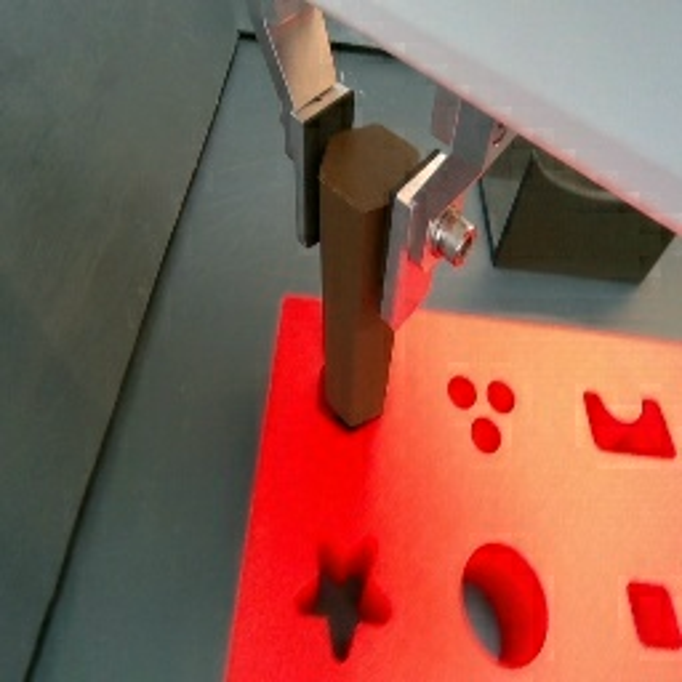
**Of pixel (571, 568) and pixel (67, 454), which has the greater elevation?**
pixel (571, 568)

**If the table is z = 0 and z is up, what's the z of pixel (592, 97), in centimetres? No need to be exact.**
20

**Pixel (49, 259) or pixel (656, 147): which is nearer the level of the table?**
pixel (49, 259)

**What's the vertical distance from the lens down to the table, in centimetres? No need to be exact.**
23

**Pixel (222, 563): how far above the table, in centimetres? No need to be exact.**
0

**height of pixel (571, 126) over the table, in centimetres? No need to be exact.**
20

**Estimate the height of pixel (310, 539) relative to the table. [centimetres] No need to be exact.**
5

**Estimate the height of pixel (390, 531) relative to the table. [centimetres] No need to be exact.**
5

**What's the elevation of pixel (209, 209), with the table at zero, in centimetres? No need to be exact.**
0

